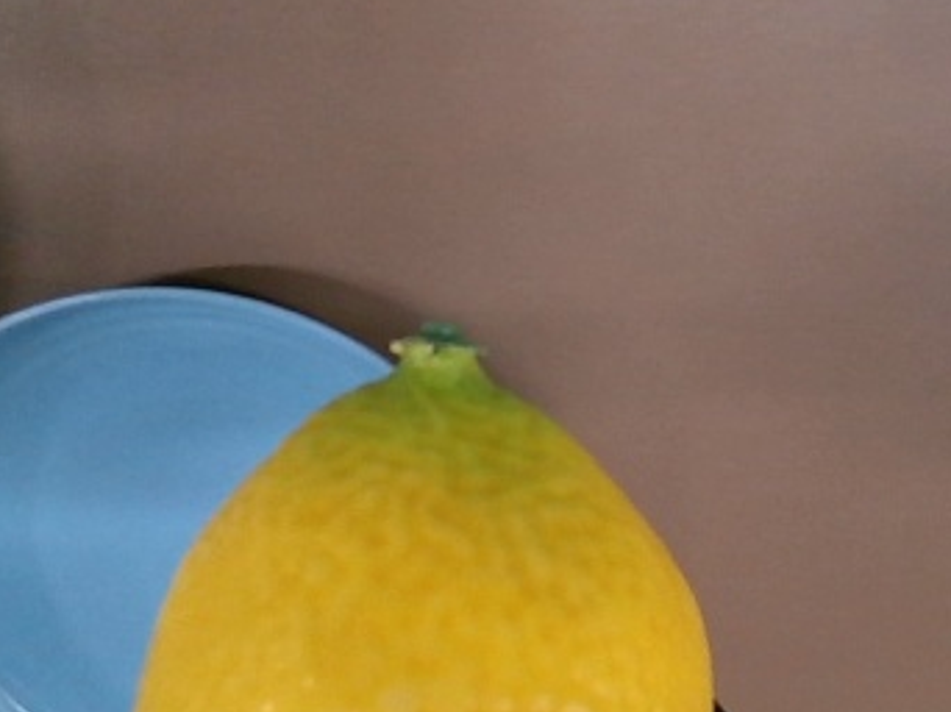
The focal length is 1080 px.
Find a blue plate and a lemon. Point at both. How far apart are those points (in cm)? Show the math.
Blue plate: pixel (37, 485), depth ≈ 31.6 cm
Lemon: pixel (426, 702), depth ≈ 8.6 cm
Gap in the image plane ≈ 13.9 cm
Depth gap = 31.6 − 8.6 = 23.0 cm
Distance = √(gap in the image plane² + depth gap²) = √(13.9² + 23.0²) = 26.9 cm
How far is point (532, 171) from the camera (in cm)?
30.0
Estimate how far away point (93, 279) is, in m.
0.31
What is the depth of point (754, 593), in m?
0.34
